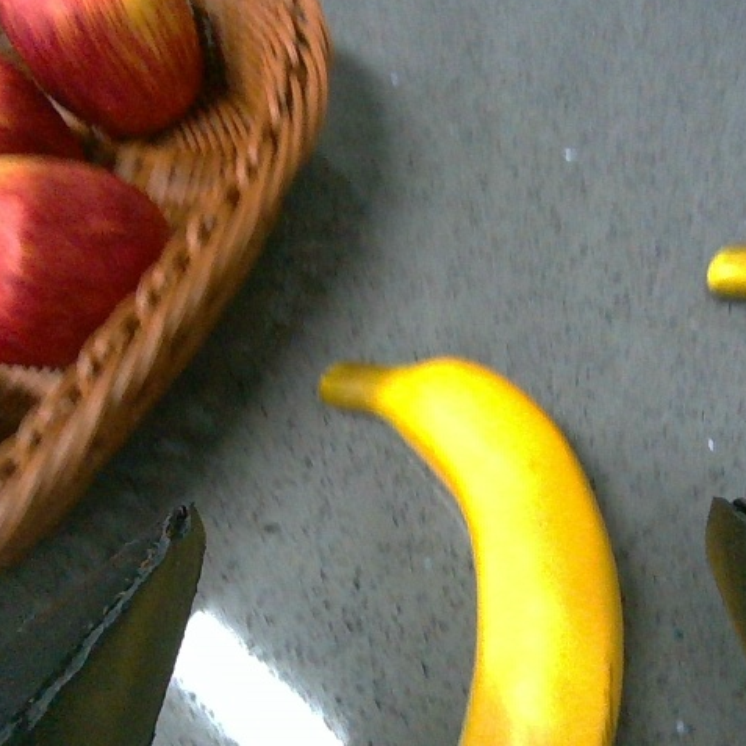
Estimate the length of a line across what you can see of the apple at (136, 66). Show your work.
True span ≈ 6.5 cm
Opposite edges: (28, 66), (202, 66)
Span in pixels = 202 - 28 = 174 px
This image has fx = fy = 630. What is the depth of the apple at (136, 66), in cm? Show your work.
Depth = focal length · true span / span in pixels = 630 · 6.5 / 174 = 23.5 cm
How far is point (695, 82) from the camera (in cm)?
26.7
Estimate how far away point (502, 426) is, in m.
0.173
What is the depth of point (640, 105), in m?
0.266
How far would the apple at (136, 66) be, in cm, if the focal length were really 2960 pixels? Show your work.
Depth = focal length · true span / span in pixels = 2960 · 6.5 / 174 = 110.6 cm
